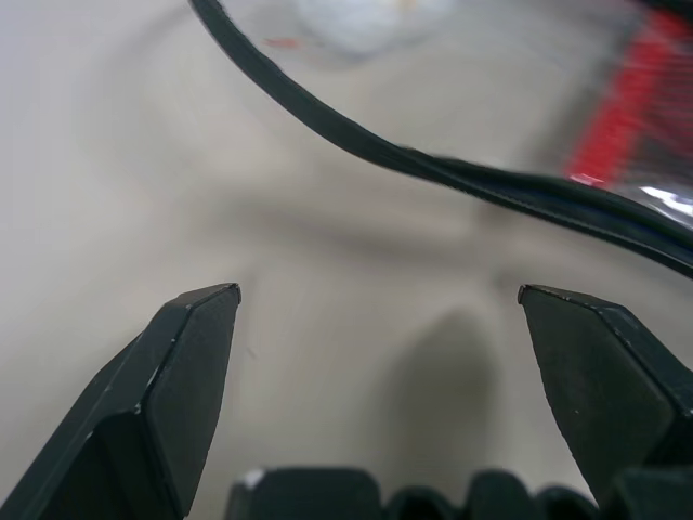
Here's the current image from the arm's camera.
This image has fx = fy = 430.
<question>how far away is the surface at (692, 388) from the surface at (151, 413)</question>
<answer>Close to 3.0 in.</answer>
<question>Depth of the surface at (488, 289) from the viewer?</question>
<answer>Its depth is about 4.7 in.</answer>
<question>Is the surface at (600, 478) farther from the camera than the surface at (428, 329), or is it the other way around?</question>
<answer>My answer is the surface at (428, 329).</answer>
